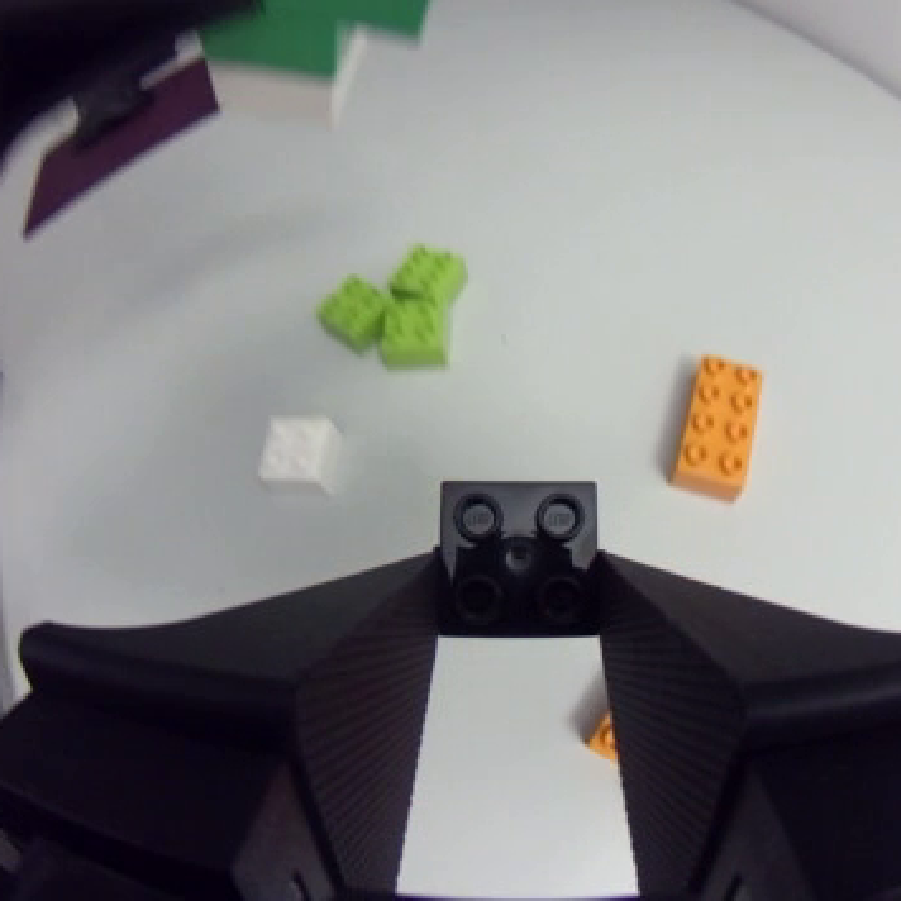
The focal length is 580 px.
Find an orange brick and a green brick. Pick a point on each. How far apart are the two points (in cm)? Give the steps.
Orange brick: at (720, 421), depth ≈ 24.7 cm
Green brick: at (428, 279), depth ≈ 29.5 cm
Offset in the image plane ≈ 15.6 cm
Depth offset = 29.5 - 24.7 = 4.8 cm
Straight-line distance = sqrt(offset in the image plane^2 + depth offset^2) = sqrt(15.6^2 + 4.8^2) = 16.3 cm
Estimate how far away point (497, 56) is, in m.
0.47
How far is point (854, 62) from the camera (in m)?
0.48
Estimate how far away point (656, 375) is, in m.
0.28
